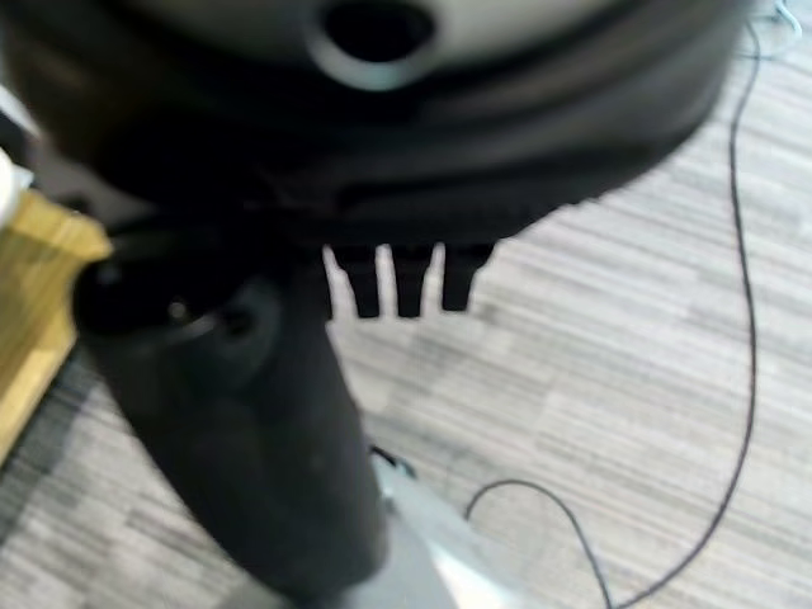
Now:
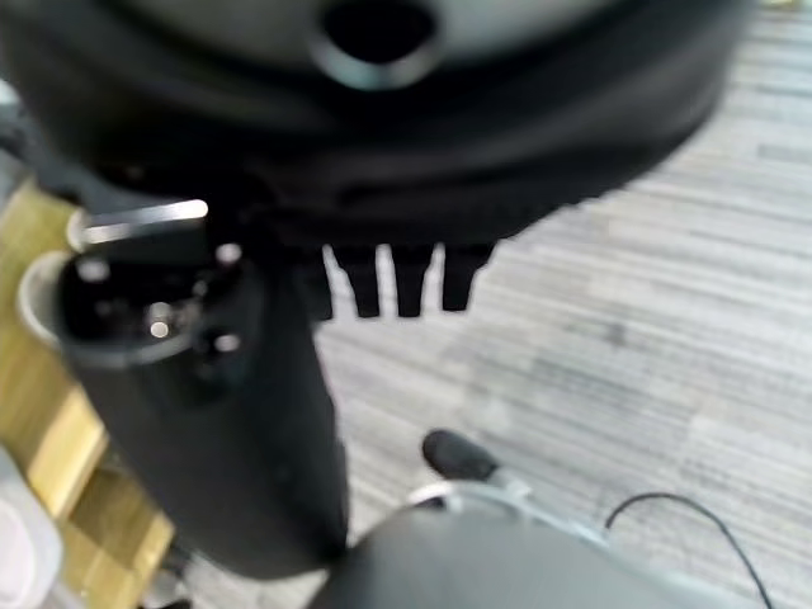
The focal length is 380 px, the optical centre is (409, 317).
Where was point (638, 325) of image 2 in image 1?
[508, 306]
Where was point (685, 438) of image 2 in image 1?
[541, 412]
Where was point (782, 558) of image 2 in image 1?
[616, 521]
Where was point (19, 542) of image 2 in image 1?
out of view
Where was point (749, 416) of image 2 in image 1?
[594, 392]
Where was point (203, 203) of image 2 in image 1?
moved
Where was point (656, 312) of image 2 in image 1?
[524, 294]
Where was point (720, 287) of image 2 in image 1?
[578, 274]
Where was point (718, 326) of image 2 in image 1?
[574, 309]
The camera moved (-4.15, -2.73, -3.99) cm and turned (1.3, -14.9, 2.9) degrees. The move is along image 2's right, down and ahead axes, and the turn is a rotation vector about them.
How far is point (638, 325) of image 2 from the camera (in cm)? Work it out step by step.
Match in image 1: (508, 306)
Lens distortion: small
With the camera's turn undone = (508, 306) rotated by (-1.3, 14.9, -2.9) degrees = (623, 306)
Shift in y = 306 - 325 = -19 px
Pixels from centre = 306 - 317 = -11 px
Depth = (focal length * move down - pixels from centre * move ahead) / shift = (380 * (-2.73) - (-11) * (-3.99)) / (-19) = (-1037.4 - 43.89) / (-19) = -1081.29 / (-19) = 56.9 cm
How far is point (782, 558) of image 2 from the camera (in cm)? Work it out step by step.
Match in image 1: (616, 521)
Lens distortion: small
With the camera's turn undone = (616, 521) rotated by (-1.3, 14.9, -2.9) degrees = (788, 562)
Shift in x = 788 - 782 = 6 px, too small to triangulate
Depth: about 42.9 cm
